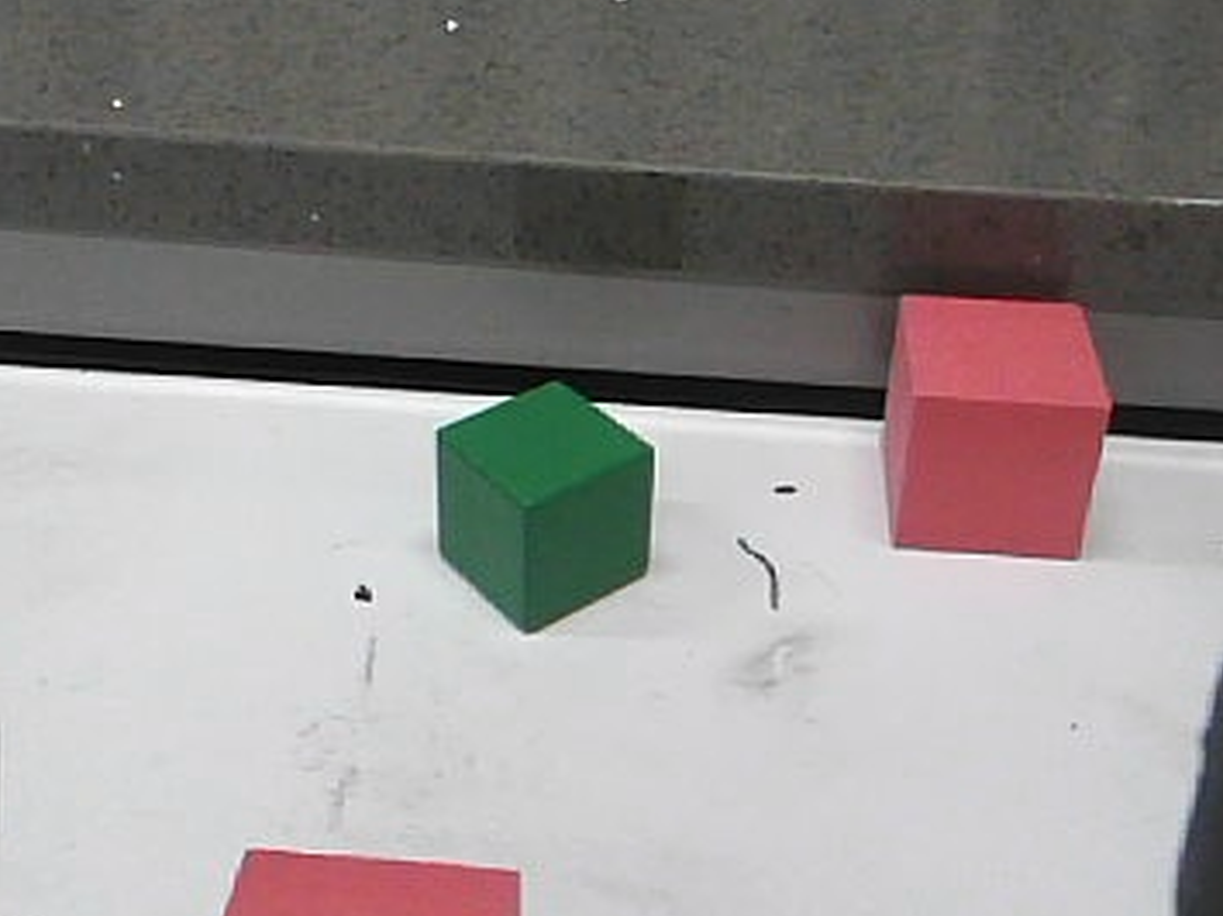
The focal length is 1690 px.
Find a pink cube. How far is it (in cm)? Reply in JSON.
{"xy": [997, 394], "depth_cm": 50.9}
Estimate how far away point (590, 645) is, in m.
0.496
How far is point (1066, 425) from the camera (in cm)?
50.8
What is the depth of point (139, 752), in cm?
45.6
